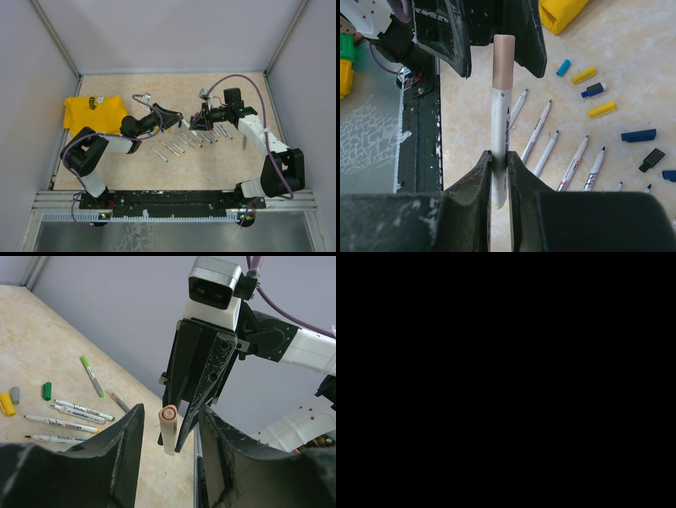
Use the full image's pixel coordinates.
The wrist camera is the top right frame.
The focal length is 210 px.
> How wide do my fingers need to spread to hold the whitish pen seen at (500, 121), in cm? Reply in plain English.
The real width of the whitish pen seen at (500, 121) is roughly 1.2 centimeters.
